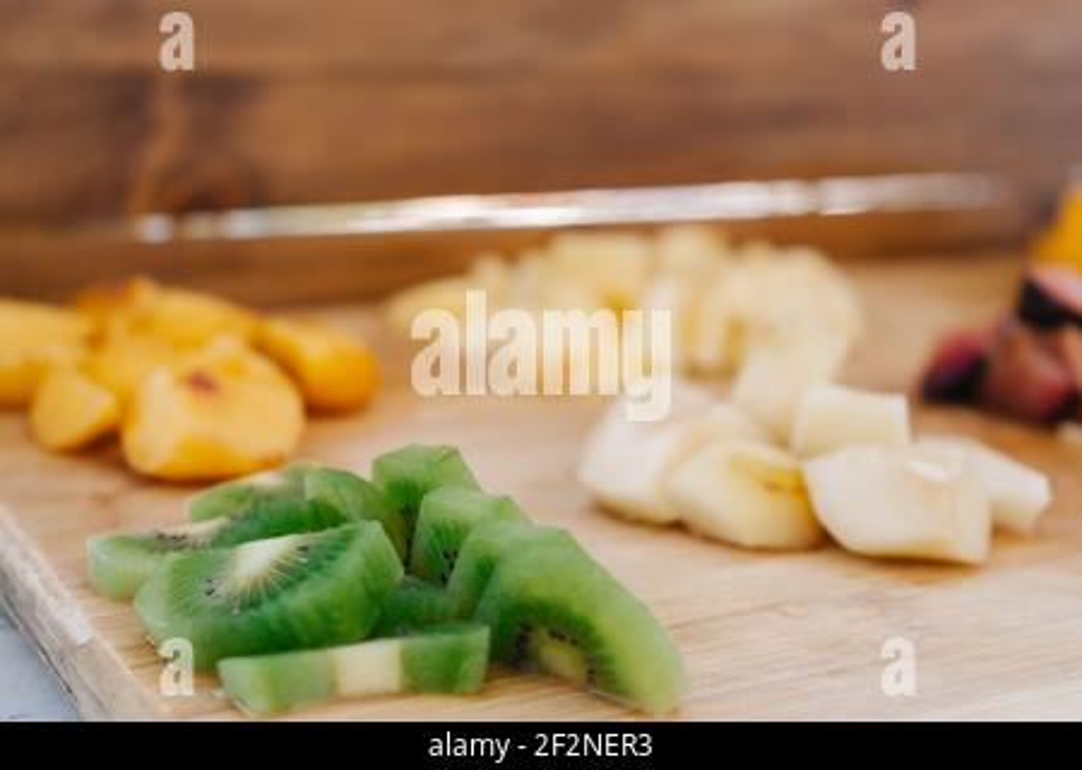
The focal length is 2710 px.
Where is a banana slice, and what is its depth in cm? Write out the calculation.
Location: (902, 501)
Opposite edges: (806, 482), (989, 523)
Apparent size = √((989 - 806)² + (523 - 482)²) = 188 px
True size ≈ 3.7 cm
Depth = focal length × true size / apparent size = 2710 × 3.7 / 188 = 53.3 cm
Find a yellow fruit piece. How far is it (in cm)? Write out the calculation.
Location: (212, 419)
Opposite edges: (123, 436), (301, 403)
Apparent size = √((301 - 123)² + (436 - 403)²) = 181 px
True size ≈ 3.9 cm
Depth = focal length × true size / apparent size = 2710 × 3.9 / 181 = 58.4 cm
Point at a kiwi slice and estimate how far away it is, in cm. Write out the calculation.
Location: (361, 670)
Opposite edges: (224, 686), (486, 653)
Apparent size = √((486 - 224)² + (686 - 653)²) = 264 px
True size ≈ 4.5 cm
Depth = focal length × true size / apparent size = 2710 × 4.5 / 264 = 46.2 cm
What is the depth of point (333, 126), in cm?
75.1
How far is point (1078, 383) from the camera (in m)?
0.622
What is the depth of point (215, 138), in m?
0.737
